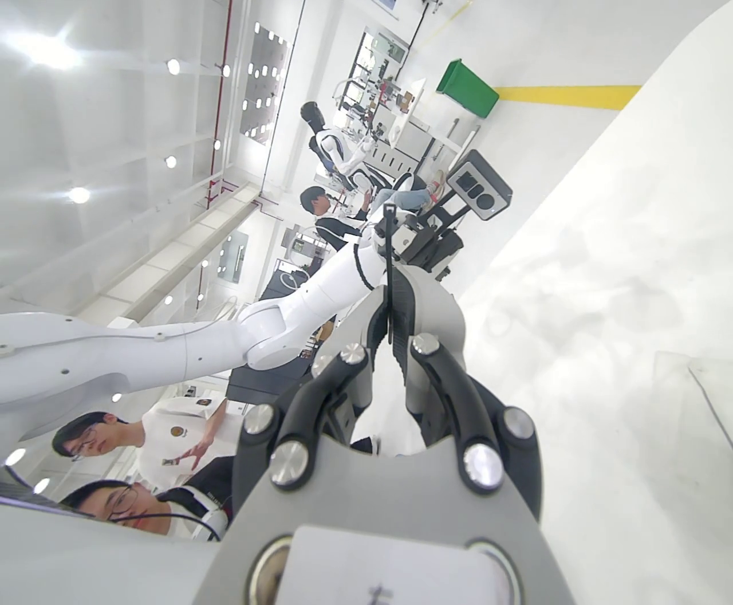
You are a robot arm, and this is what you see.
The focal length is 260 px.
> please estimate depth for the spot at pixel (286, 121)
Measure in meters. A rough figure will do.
Roughly 5.63 m.
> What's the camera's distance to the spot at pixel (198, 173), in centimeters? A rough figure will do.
I'd say 530 cm.
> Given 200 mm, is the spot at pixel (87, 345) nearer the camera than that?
No
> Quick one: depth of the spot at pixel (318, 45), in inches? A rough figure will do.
The depth is 195 in.
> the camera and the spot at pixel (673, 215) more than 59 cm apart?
No
